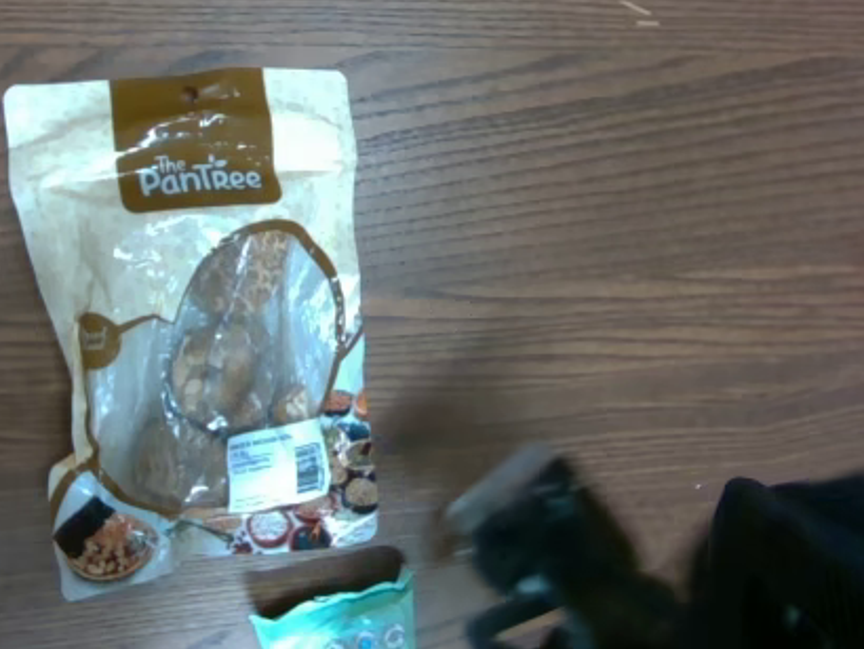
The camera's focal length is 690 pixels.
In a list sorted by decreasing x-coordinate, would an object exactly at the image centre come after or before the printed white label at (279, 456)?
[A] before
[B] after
A
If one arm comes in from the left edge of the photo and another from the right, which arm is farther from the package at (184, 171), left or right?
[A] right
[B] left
A
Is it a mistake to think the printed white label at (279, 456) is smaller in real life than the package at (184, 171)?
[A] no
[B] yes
A
